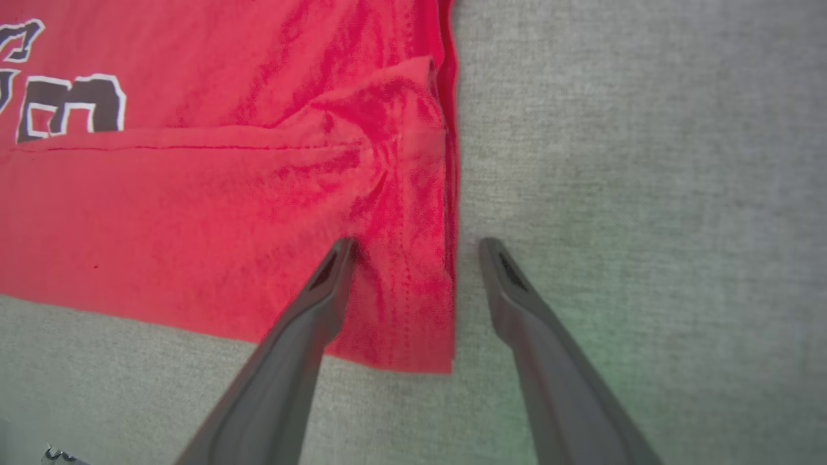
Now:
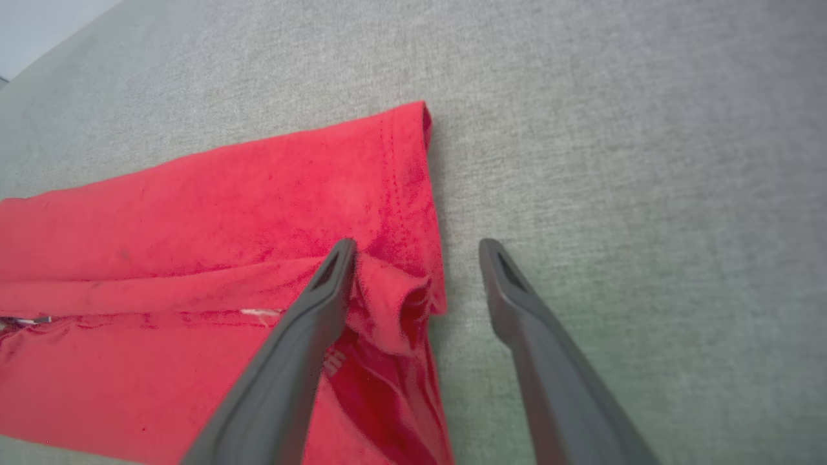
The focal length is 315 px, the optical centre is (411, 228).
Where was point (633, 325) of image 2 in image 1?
[694, 406]
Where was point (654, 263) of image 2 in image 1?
[739, 348]
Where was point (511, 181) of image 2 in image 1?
[605, 217]
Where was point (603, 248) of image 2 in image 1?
[690, 321]
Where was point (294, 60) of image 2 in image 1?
out of view
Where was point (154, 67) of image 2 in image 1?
out of view
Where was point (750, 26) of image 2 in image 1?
out of view
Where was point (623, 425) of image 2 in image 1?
on the gripper
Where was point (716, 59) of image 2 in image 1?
out of view
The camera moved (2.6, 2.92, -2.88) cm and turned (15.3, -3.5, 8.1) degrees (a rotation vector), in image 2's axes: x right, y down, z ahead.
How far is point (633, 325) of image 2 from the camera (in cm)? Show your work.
Same point in image 1: (694, 406)
Lens distortion: too large to triangulate
Depth ≈ 9.4 cm
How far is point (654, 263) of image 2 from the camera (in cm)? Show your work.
Same point in image 1: (739, 348)
Lens distortion: too large to triangulate
Depth ≈ 9.6 cm
